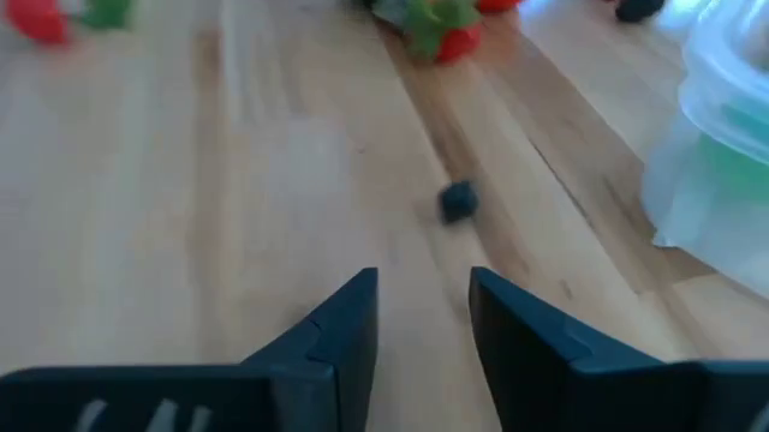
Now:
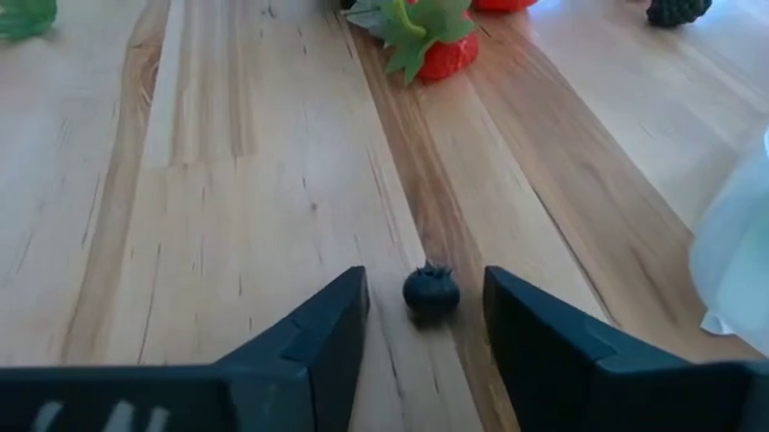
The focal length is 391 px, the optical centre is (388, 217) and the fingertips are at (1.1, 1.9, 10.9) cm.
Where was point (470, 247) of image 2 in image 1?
[485, 183]
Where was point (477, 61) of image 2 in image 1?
[480, 47]
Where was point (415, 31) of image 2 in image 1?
[434, 20]
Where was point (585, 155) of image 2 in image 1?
[567, 115]
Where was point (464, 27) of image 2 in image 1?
[472, 17]
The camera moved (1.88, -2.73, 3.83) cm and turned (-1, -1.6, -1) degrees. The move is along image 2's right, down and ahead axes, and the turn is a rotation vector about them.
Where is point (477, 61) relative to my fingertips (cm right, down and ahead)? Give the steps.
Match in image 1: (480, 47)
Lens distortion: small
Corrected for the turn = (480, 47) rotated by (1, 1.6, 1) degrees = (495, 39)
Parallax in y = 39 − 61 = -22 px
Pixels from centre = 39 − 217 = -178 px
Depth = (focal length × move down − pixels from centre × move ahead) / parallax = (391 × (-2.73) − (-178) × 3.83) / (-22) = (-1067.43 − (-681.74)) / (-22) = -385.69 / (-22) = 17.5 cm
Right of the camera = (x − centre x) × depth / focal length = (477 − 388) × 17.5 / 391 = 4.0 cm
Down from the camera = (y − centre y) × depth / focal length = (61 − 217) × 17.5 / 391 = -7.0 cm
Offset = (right, down, depth) − fingertips = (4.0, -7.0, 17.5) − (1.1, 1.9, 10.9) = (2.9, -8.9, 6.6) cm
Between the fingers? no
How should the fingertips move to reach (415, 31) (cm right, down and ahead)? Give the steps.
Match in image 1: (434, 20)
Lens distortion: small
Corrected for the turn = (434, 20) rotated by (1, 1.6, 1) degrees = (449, 12)
Parallax in x = 449 − 415 = 34 px
Pixels from centre = 449 − 388 = 61 px
Depth = (focal length × move right − pixels from centre × move ahead) / parallax = (391 × 1.88 − 61 × 3.83) / 34 = (735.08 − 233.63) / 34 = 501.45 / 34 = 14.7 cm
Right of the camera = (x − centre x) × depth / focal length = (415 − 388) × 14.7 / 391 = 1.0 cm
Down from the camera = (y − centre y) × depth / focal length = (31 − 217) × 14.7 / 391 = -7.0 cm
Offset = (right, down, depth) − fingertips = (1.0, -7.0, 14.7) − (1.1, 1.9, 10.9) = (-0.1, -8.9, 3.8) cm
Between the fingers? no
